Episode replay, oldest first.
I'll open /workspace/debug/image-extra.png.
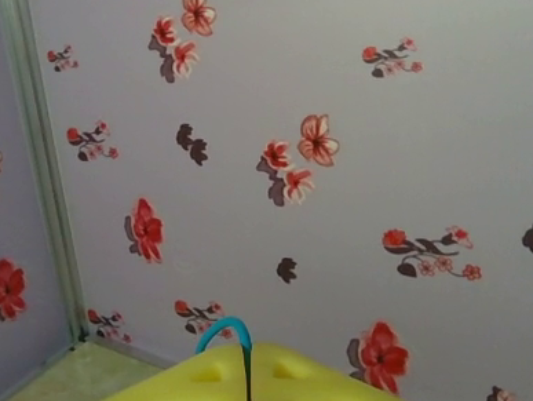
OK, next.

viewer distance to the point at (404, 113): 0.633 m
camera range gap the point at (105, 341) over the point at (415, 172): 0.394 m
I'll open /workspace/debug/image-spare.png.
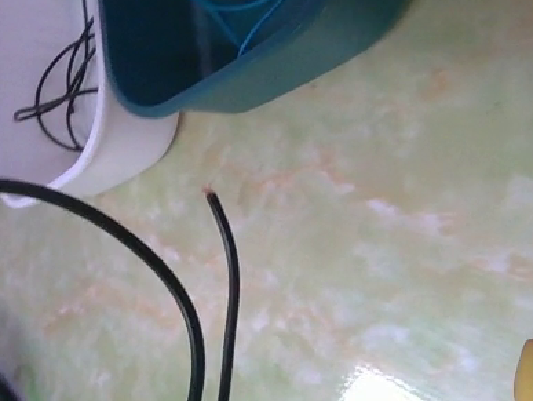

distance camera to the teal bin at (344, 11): 0.199 m
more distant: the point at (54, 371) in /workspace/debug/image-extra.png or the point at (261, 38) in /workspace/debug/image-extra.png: the point at (54, 371) in /workspace/debug/image-extra.png
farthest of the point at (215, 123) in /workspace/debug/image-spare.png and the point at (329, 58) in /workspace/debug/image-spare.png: the point at (215, 123) in /workspace/debug/image-spare.png
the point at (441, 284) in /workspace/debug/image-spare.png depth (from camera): 0.220 m
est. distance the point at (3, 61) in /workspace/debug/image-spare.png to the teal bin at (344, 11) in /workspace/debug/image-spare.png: 0.314 m
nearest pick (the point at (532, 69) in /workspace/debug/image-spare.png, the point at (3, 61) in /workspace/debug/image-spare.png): the point at (532, 69) in /workspace/debug/image-spare.png
